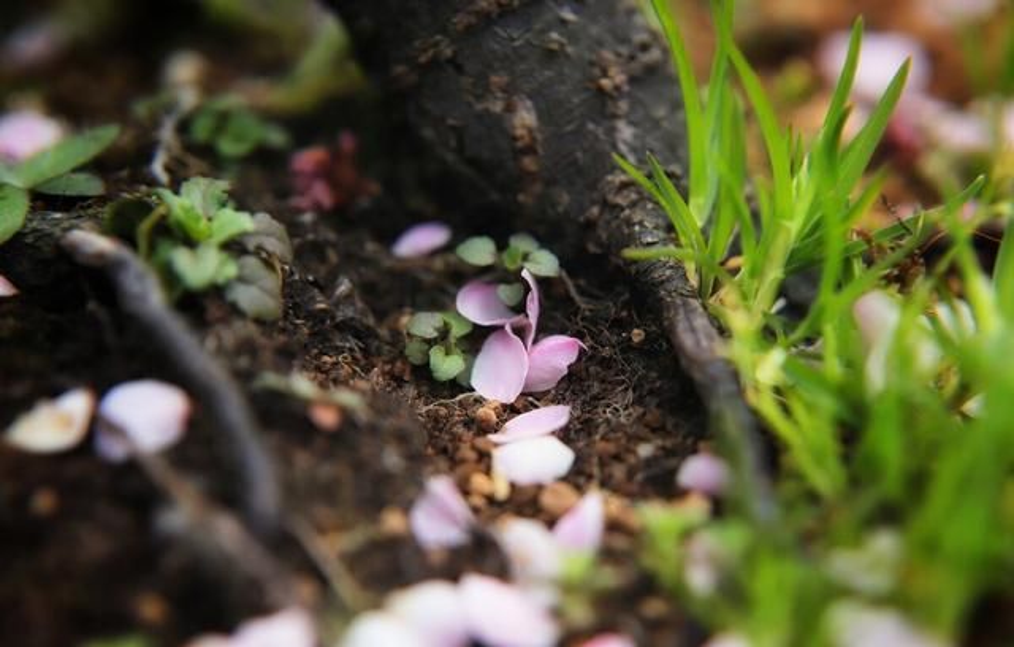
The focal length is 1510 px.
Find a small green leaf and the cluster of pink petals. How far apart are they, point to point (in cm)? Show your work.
Small green leaf: at (64, 156), depth ≈ 25.7 cm
Cluster of pink petals: at (514, 351), depth ≈ 25.0 cm
Difference across the image ≈ 8.3 cm
Depth difference = 25.7 − 25.0 = 0.7 cm
Distance = √(difference across the image² + depth difference²) = √(8.3² + 0.7²) = 8.3 cm
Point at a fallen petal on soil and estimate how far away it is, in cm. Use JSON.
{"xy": [140, 419], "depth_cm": 21.2}
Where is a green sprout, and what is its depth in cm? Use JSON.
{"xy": [208, 245], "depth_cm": 22.5}
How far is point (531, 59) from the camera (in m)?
0.270
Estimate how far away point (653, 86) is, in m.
0.276
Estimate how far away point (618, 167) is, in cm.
26.7
